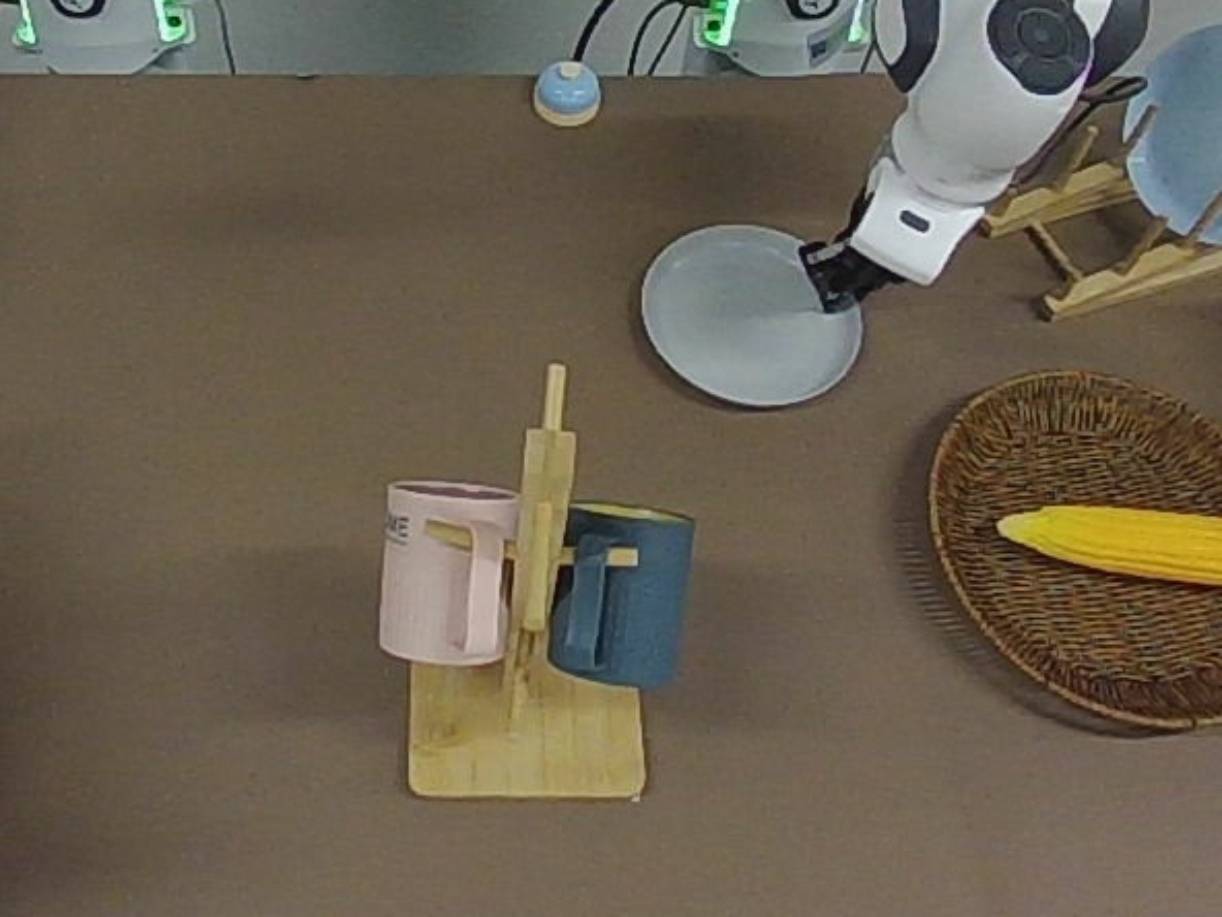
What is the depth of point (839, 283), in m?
1.05
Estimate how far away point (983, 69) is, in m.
0.79
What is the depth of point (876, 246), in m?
0.89
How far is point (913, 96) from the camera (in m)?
0.88
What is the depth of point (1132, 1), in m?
0.86
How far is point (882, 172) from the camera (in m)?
0.91
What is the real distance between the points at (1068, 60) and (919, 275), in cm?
17.6
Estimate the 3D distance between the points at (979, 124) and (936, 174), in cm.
6.3
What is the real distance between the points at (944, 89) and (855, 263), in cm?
21.0
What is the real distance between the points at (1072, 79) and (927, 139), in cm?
10.0
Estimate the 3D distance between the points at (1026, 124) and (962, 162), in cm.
5.3
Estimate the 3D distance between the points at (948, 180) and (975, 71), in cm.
9.4
